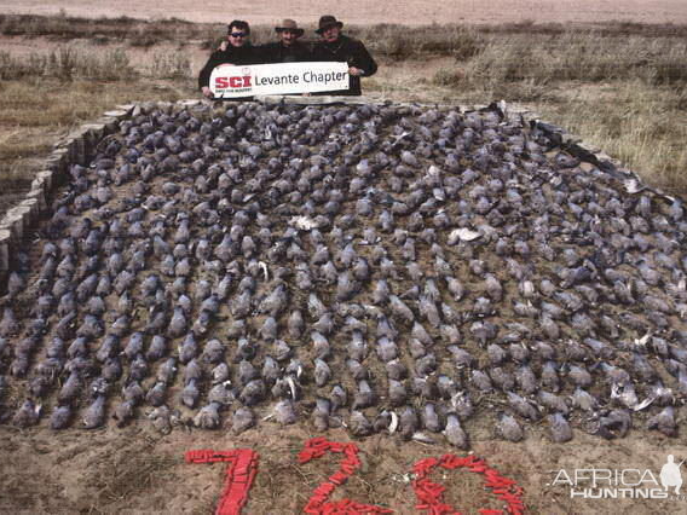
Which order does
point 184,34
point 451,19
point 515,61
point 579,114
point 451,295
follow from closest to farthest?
point 451,295 < point 579,114 < point 515,61 < point 184,34 < point 451,19

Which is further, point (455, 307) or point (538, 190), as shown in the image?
point (538, 190)

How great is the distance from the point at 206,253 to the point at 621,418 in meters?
3.88

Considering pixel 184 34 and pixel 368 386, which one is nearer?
pixel 368 386

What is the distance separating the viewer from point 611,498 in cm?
443

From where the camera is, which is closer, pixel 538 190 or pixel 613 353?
pixel 613 353

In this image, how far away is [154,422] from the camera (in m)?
4.84

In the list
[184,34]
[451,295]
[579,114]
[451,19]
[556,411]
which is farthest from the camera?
[451,19]

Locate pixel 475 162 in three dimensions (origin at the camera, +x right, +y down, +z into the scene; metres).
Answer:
(1.53, -1.10, 7.43)

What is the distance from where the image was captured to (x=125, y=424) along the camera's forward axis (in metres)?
4.85

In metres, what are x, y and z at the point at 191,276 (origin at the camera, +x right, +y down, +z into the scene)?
(-1.43, 0.18, 6.04)

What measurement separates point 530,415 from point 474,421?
0.43 metres

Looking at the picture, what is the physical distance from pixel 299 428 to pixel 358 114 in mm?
4575

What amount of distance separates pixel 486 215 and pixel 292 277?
7.28 feet

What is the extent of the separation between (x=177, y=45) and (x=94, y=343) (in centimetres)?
1585

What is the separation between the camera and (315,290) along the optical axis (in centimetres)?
589

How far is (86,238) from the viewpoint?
6355 millimetres

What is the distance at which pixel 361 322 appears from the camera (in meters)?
5.57

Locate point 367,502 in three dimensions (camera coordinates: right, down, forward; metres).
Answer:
(0.16, 1.63, 4.28)

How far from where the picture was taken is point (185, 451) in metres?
4.64

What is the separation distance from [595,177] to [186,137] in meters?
4.92

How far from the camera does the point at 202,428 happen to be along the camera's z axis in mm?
4816

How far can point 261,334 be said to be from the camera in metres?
5.46
